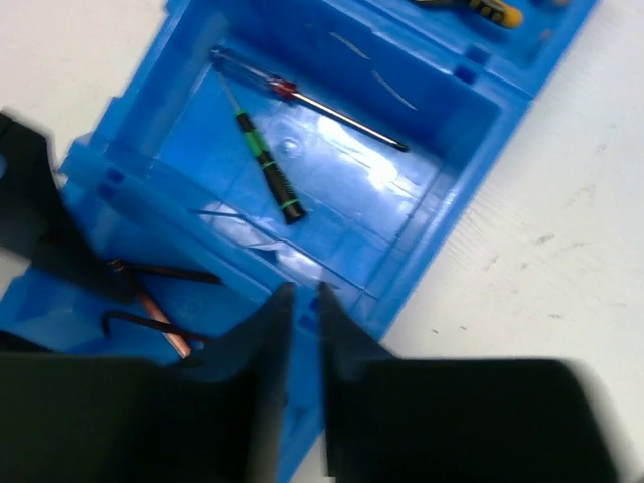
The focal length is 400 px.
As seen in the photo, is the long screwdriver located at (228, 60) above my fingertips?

Yes.

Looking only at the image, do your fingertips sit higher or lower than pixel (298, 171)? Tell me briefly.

In the image, the fingertips appear lower than pixel (298, 171).

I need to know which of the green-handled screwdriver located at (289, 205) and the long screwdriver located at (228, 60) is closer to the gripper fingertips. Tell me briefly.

The nearer one: the green-handled screwdriver.

